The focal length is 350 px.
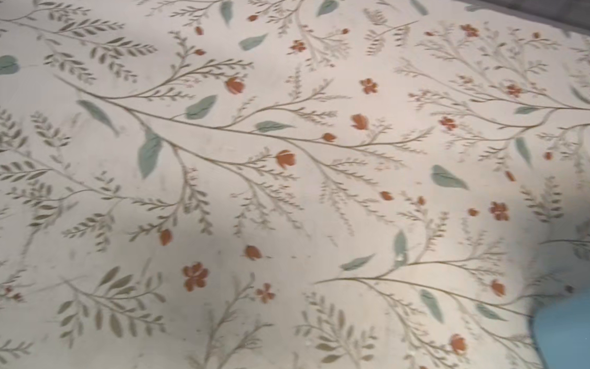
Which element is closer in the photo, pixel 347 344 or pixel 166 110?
pixel 347 344

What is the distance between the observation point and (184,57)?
0.968 ft

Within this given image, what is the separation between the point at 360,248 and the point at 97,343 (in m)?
0.17

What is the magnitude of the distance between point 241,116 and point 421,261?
0.547 ft

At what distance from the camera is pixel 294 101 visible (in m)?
0.30

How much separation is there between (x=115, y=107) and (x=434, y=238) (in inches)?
9.91

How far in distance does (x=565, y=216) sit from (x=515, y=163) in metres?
0.05

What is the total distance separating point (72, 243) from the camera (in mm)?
207

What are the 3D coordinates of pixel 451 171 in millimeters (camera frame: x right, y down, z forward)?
(125, -8, 297)

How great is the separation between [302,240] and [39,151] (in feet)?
0.61

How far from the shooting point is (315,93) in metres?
0.31

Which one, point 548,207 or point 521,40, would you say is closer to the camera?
point 548,207

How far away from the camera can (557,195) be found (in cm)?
30.8

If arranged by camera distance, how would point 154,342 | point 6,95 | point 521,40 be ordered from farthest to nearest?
point 521,40 → point 6,95 → point 154,342

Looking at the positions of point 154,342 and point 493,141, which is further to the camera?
point 493,141

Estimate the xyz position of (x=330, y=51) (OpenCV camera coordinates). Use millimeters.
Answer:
(30, -111, 334)

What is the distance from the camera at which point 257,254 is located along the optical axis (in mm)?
229

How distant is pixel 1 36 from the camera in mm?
268

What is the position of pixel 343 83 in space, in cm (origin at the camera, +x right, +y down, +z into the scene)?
(4.1, -8.0, 31.8)

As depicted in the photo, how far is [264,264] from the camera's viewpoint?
227 mm

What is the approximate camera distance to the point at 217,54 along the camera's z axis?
305 mm

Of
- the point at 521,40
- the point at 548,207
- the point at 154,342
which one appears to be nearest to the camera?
the point at 154,342

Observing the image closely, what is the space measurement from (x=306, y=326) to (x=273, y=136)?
0.439 feet
